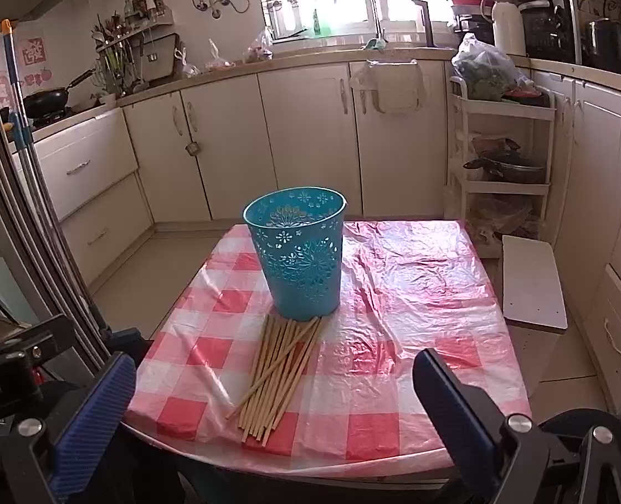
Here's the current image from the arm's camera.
Distance of the surface at (466, 38) from the lens? Use a full sentence. Answer: From the viewpoint of this photo, the surface at (466, 38) is 34.4 in away.
Distance of the surface at (322, 147) from the lens? Use a full sentence. Answer: From the viewpoint of this photo, the surface at (322, 147) is 53.6 in away.
Distance of the surface at (484, 17) from the lens? Use a full sentence. Answer: From the viewpoint of this photo, the surface at (484, 17) is 40.3 in away.
Distance of the surface at (441, 369) from the lens? Use a full sentence. Answer: From the viewpoint of this photo, the surface at (441, 369) is 3.8 in away.
Distance of the surface at (524, 430) from the lens? Use a full sentence. Answer: From the viewpoint of this photo, the surface at (524, 430) is 2.6 in away.
Distance of the surface at (427, 62) from the lens? Use a full sentence. Answer: From the viewpoint of this photo, the surface at (427, 62) is 43.1 in away.
Please estimate how far the surface at (484, 17) lies from the surface at (427, 62). Use a full sentence. Answer: Taking depth into account, the surface at (484, 17) and the surface at (427, 62) are 15.2 in apart.
What's the depth to the surface at (195, 127)? Use a full sentence. Answer: The camera sees the surface at (195, 127) at a depth of 54.8 in.
